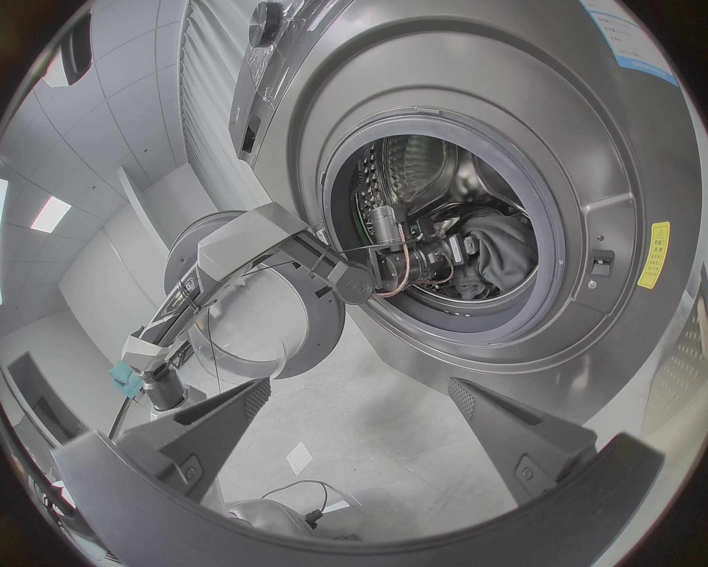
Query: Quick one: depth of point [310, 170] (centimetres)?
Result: 25.0 cm
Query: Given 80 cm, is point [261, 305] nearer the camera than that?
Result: Yep
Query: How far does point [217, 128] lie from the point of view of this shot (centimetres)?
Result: 111.1 cm
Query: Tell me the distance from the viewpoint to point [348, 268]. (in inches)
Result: 9.5 in
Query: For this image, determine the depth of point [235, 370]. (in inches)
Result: 17.8 in
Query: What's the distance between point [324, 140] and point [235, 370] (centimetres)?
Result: 56.9 cm
